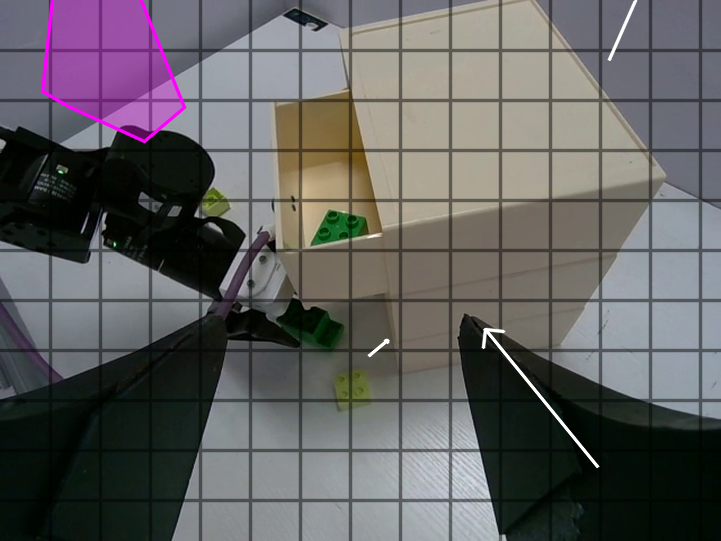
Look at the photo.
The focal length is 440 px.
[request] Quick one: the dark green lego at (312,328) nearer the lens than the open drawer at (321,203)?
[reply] no
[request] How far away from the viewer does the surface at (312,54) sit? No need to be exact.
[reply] 80 centimeters
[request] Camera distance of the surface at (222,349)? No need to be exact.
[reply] 15 centimeters
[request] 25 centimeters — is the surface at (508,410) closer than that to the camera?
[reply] yes
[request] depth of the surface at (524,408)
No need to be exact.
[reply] 9 centimeters
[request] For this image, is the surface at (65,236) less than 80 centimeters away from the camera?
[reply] yes
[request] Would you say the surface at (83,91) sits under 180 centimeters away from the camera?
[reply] yes
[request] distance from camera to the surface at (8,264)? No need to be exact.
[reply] 61 centimeters
